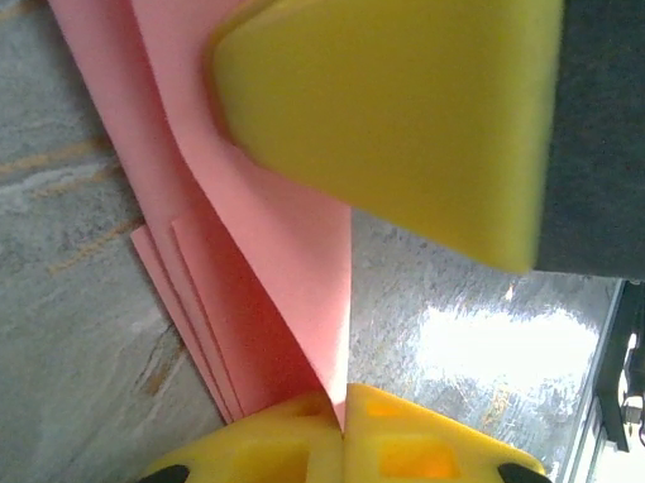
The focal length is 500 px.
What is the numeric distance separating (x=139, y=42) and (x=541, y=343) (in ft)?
0.601

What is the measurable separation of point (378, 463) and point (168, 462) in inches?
1.10

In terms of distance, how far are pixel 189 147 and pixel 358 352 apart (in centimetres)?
6.0

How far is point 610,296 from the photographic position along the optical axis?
0.900 feet

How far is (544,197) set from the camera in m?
0.048

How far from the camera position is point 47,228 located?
0.061 meters

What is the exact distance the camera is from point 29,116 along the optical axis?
0.191 ft

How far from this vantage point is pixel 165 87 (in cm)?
6.4

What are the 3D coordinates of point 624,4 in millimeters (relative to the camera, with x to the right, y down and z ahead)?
(23, -18, 37)

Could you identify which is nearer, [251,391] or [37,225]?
[37,225]

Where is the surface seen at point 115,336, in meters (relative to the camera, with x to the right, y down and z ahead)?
(-0.028, 0.013, 0.068)

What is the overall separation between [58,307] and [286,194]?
0.037 metres

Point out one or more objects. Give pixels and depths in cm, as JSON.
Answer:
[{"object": "folded pink paper", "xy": [263, 239], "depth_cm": 7.9}]

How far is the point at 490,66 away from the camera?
0.040 meters

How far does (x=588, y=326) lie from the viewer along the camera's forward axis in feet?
0.800

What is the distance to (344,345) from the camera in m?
0.093

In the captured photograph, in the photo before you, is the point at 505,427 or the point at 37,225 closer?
the point at 37,225

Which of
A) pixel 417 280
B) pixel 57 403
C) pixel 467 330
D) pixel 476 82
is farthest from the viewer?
pixel 467 330
